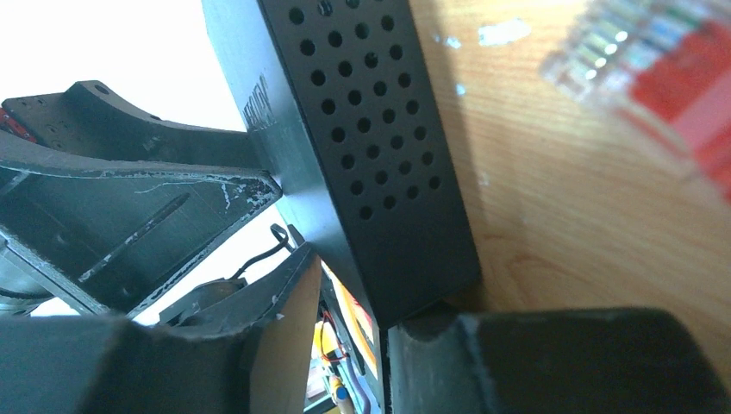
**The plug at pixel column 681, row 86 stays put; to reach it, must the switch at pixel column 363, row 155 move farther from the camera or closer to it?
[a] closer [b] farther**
a

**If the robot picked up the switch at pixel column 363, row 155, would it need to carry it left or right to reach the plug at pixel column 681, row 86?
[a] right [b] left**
a

